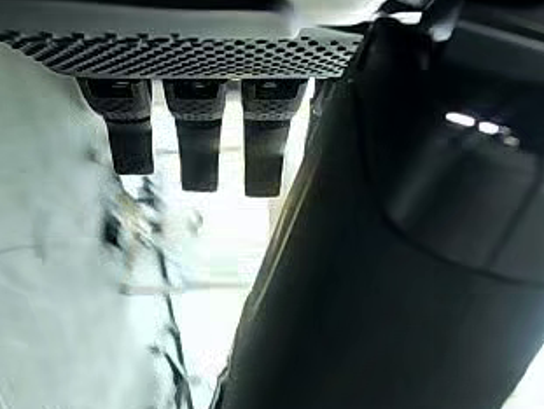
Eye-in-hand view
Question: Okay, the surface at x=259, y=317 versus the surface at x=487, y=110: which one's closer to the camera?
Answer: the surface at x=487, y=110

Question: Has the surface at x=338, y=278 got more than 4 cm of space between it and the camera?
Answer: yes

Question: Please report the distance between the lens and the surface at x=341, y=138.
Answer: about 7.1 cm

